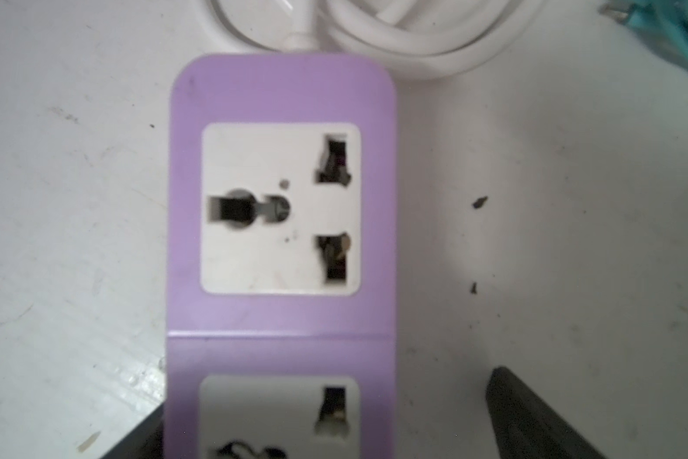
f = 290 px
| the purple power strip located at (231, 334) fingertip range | 5.1 centimeters |
